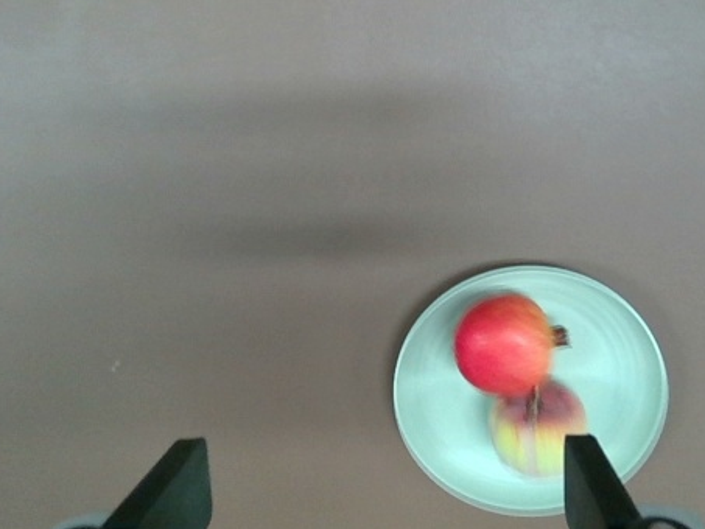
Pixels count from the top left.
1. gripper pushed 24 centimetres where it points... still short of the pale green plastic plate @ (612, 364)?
Yes
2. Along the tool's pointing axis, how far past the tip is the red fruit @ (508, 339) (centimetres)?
26.3 centimetres
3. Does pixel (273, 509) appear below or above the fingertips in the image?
Below
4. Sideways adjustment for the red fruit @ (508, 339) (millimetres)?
71 millimetres right
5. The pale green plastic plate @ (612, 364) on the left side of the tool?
No
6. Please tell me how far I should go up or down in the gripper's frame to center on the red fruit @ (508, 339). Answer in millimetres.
52 millimetres down
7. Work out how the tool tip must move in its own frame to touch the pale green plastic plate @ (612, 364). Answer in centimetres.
16.9 centimetres right, then 9.5 centimetres down, then 33.0 centimetres forward
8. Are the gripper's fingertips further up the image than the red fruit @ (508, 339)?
No
